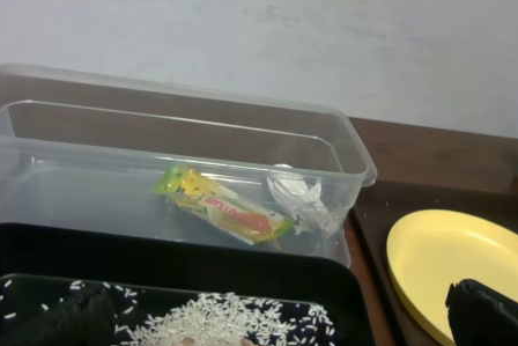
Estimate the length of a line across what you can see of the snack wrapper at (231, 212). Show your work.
Actual size: about 10.2 cm
Edges: (162, 177), (279, 236)
Size in pixels = sqrt((279 - 162)^2 + (236 - 177)^2) = 131 px
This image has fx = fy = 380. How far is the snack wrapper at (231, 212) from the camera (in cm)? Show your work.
Depth = focal length * actual size / size in pixels = 380 * 10.2 / 131 = 29.6 cm
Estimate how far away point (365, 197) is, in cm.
43.2
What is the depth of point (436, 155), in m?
0.58
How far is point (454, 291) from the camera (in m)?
0.09
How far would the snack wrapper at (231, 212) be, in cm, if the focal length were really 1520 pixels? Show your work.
Depth = focal length * actual size / size in pixels = 1520 * 10.2 / 131 = 118.4 cm
